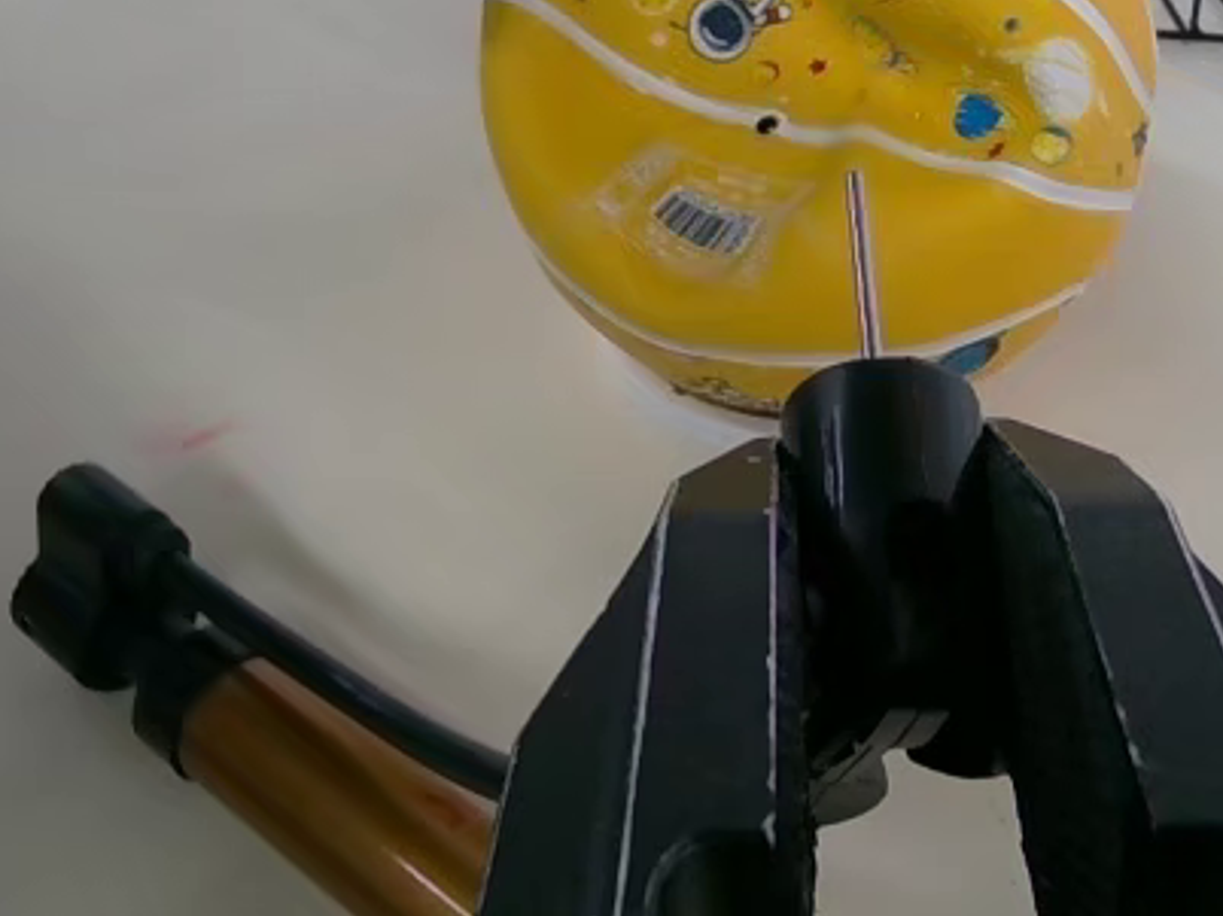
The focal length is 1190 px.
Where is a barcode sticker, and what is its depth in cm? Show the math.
Location: (695, 220)
Edge pixels: (659, 205), (750, 241)
Size in pixels = √((750 − 659)² + (241 − 205)²) = 98 px
Actual size ≈ 2.3 cm
Depth = focal length × actual size / size in pixels = 1190 × 2.3 / 98 = 27.9 cm
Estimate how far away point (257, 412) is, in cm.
32.3
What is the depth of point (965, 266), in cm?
26.0
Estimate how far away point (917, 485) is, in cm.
8.8
